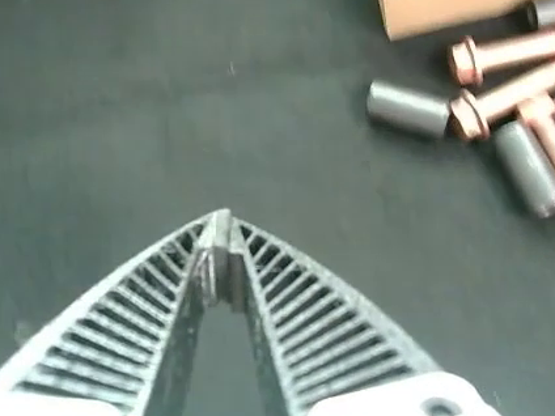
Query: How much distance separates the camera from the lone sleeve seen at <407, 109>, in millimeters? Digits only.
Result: 248
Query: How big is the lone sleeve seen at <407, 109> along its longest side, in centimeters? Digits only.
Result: 3.5
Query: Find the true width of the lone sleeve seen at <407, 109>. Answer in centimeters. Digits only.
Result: 1.8
